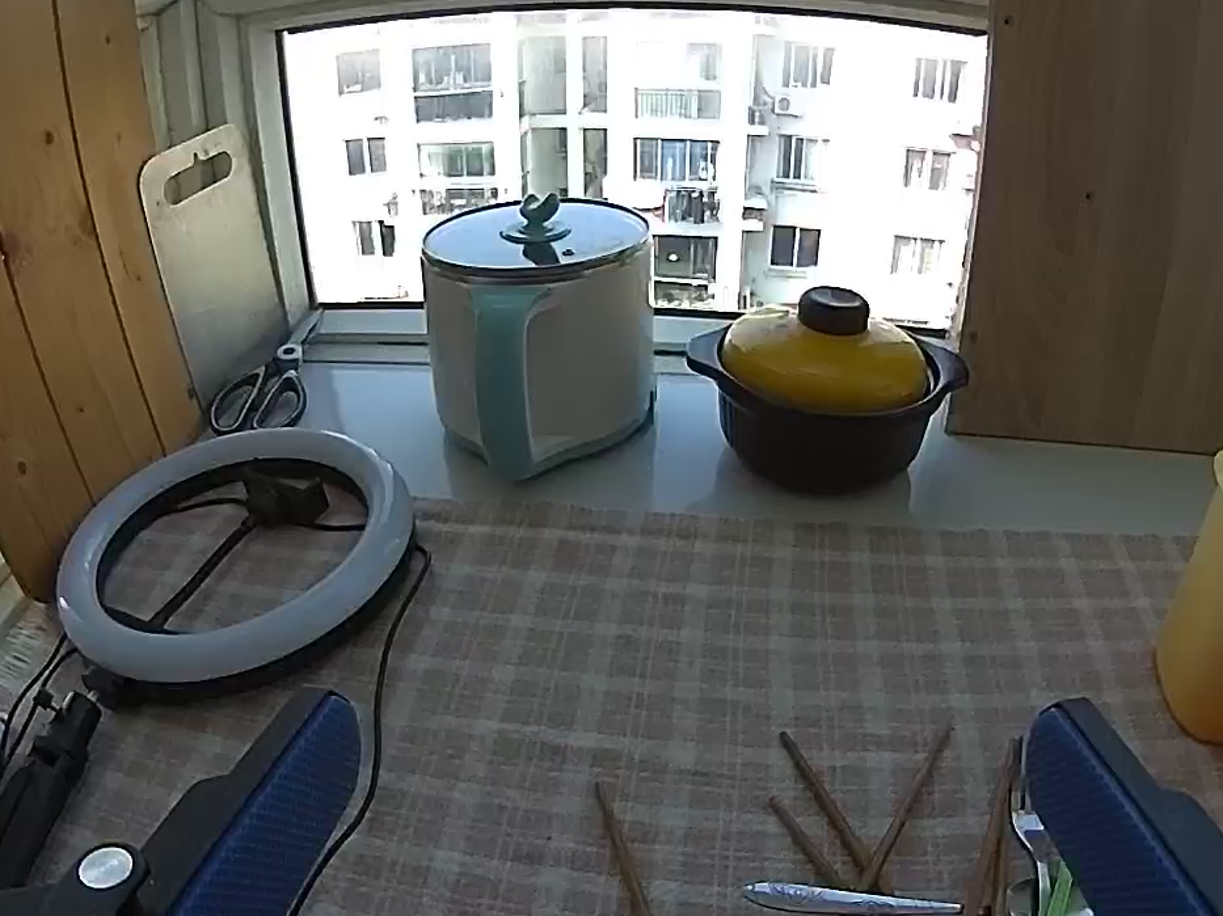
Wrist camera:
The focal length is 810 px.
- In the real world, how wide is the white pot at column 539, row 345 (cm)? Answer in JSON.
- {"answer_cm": 16.2}
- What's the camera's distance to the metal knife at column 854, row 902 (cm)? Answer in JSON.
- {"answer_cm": 28.9}
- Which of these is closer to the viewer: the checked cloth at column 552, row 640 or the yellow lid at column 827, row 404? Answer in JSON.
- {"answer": "checked cloth"}
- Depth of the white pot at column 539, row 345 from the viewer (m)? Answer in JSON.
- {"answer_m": 0.502}
